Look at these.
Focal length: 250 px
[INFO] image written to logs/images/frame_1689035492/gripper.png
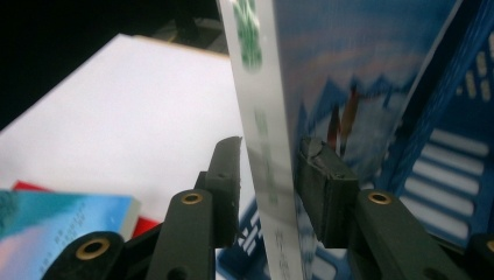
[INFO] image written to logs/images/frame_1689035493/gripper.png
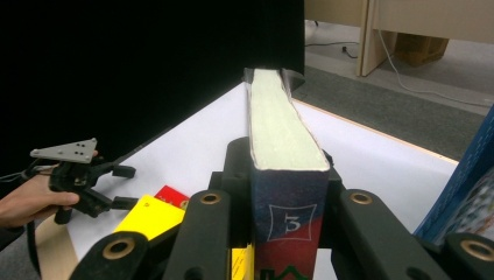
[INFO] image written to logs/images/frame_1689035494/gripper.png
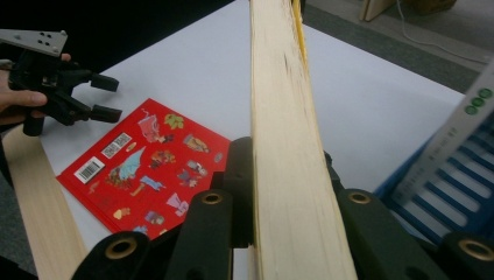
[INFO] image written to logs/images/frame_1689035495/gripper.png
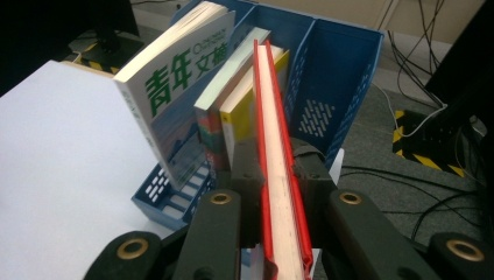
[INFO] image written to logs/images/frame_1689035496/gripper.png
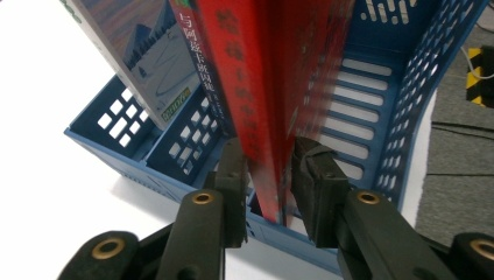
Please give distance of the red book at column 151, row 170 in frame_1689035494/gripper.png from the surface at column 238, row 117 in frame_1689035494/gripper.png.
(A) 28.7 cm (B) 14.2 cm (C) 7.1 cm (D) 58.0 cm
(B)
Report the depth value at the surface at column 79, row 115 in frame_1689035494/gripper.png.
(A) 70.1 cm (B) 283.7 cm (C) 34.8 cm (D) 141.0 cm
(C)
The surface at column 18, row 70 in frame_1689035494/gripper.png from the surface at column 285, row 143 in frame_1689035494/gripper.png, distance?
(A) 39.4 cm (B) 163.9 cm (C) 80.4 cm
(A)
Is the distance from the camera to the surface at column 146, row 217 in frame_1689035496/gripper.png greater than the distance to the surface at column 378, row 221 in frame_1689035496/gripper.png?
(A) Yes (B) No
(A)
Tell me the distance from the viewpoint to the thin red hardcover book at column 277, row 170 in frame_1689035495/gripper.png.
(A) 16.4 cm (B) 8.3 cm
(B)
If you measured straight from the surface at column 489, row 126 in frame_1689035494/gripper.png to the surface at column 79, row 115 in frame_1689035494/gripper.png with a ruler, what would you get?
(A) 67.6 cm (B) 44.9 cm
(B)
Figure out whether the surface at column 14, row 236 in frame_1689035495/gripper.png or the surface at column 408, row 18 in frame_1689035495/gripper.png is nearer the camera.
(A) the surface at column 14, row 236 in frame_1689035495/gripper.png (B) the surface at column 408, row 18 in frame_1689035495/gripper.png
(A)
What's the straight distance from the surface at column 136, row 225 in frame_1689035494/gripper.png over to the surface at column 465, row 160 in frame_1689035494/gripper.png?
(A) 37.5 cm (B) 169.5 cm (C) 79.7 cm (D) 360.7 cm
(A)
